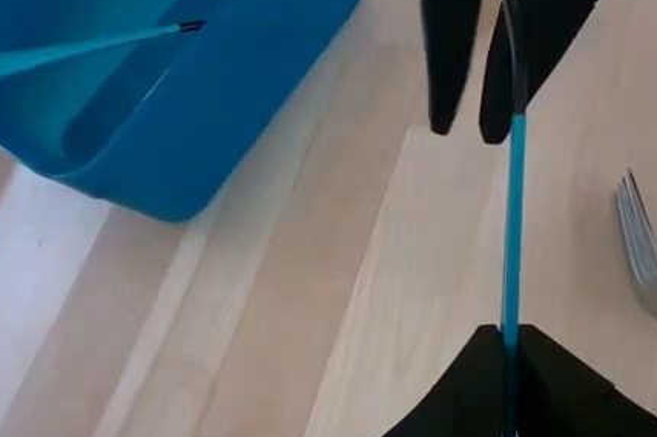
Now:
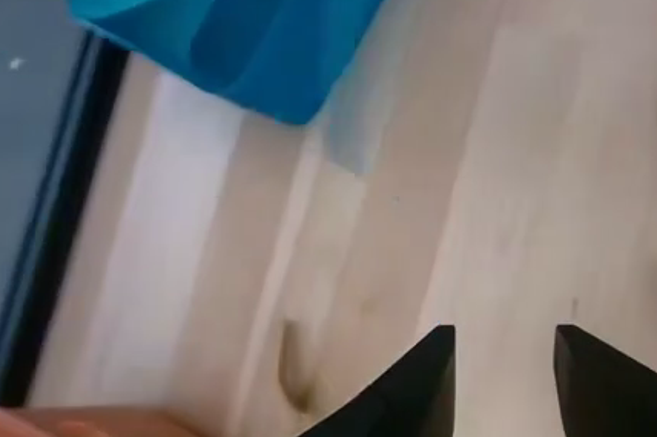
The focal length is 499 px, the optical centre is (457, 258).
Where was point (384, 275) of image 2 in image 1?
[257, 403]
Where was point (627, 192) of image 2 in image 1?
[542, 310]
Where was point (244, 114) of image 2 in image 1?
[111, 208]
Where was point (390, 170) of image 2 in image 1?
[277, 278]
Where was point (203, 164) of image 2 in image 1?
[54, 262]
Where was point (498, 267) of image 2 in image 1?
[395, 396]
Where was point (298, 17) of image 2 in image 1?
[176, 103]
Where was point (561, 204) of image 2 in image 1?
[469, 322]
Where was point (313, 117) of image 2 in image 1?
[196, 215]
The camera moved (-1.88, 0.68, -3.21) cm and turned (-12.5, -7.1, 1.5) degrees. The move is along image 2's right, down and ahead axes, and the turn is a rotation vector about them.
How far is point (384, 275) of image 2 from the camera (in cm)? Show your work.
In image 1: (257, 403)
Lens distortion: small
Without the rotation = (257, 403) rotated by (12.5, 7.1, -1.5) degrees = (334, 291)
Disparity in x = 334 - 384 = -50 px
Pixels from centre = 334 - 457 = -123 px
Depth = (focal length · move right - pixels from centre · move ahead) / disparity = (499 · (-1.88) - (-123) · (-3.21)) / (-50) = (-938.12 - 394.83) / (-50) = -1332.95 / (-50) = 26.7 cm
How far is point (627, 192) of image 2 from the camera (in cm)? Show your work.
In image 1: (542, 310)
Lens distortion: small
Without the rotation = (542, 310) rotated by (12.5, 7.1, -1.5) degrees = (608, 197)
Disparity in x = 608 - 627 = -19 px
Pixels from centre = 608 - 457 = 151 px
Depth = (focal length · move right - pixels from centre · move ahead) / disparity = (499 · (-1.88) - 151 · (-3.21)) / (-19) = (-938.12 - (-484.71)) / (-19) = -453.41 / (-19) = 23.9 cm
